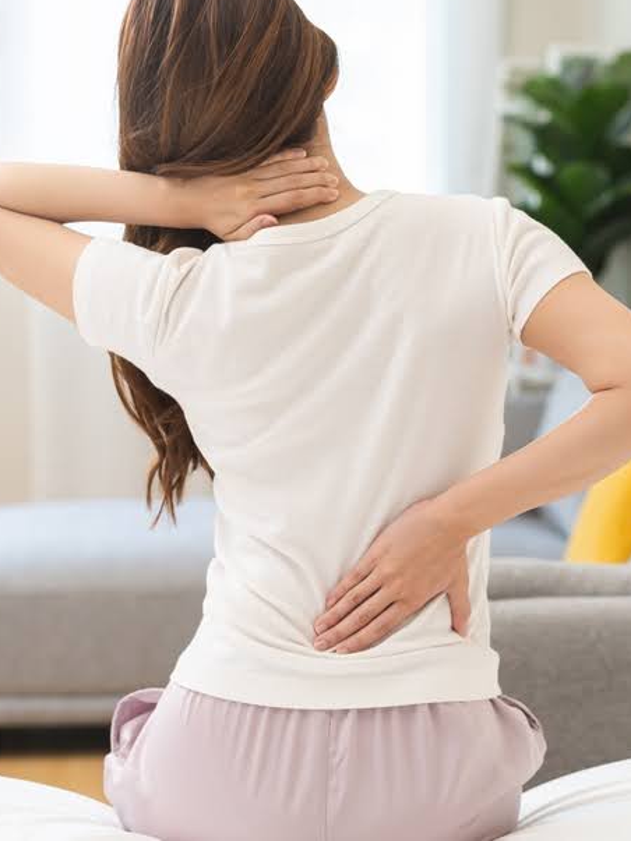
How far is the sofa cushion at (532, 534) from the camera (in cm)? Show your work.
Edges: (490, 535), (566, 538)
Actual span ~ 18.1 cm
Span in pixels = sqrt((566 - 490)**2 + (538 - 535)**2) = 76 px
Focal length ~ 1660 px
Depth = focal length * actual span / span in pixels = 1660 * 18.1 / 76 = 395.3 cm
